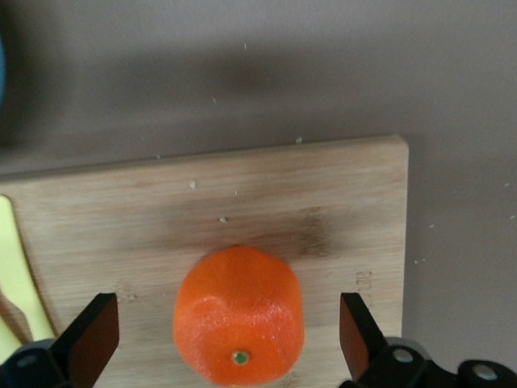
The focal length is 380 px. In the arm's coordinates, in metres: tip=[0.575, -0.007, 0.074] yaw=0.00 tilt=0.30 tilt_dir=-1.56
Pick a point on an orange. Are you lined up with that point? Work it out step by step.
Orange: pixel (239, 313)
Going straight down, the gripper lands at: (235, 223)
Offset right in the picture ≈ 0.003 m
Offset up in the picture ≈ -0.017 m
Picture right, in the arm's axes = (cos(yaw), sin(yaw)) = (cos(0.00), sin(0.00)) = (1.000, 0.000)
Picture up, in the arm's axes = (-sin(yaw), cos(yaw)) = (0.000, 1.000)
Move = offset right × picture right + offset up × picture up = 0.003 × (1.000, 0.000) + (-0.017) × (0.000, 1.000) = (0.003, -0.017) m
New position = tip + move = (0.575, -0.007) + (0.003, -0.017) = (0.578, -0.024) m
Length of the move = √(0.003² + (-0.017)²) = 0.017 m
Lined up (within 0.02 m)? 0.017 < 0.02, so yes
